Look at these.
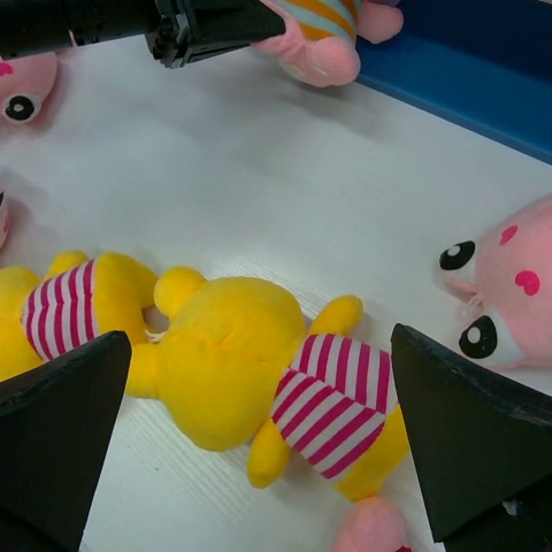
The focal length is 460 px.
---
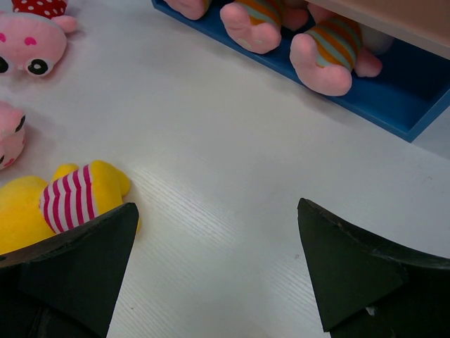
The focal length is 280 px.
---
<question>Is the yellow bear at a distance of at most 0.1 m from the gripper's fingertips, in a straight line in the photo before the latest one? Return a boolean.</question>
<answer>False</answer>
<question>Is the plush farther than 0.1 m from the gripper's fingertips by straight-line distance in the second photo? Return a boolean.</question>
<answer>True</answer>
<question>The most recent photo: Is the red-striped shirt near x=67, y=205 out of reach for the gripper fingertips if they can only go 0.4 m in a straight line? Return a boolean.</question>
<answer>False</answer>
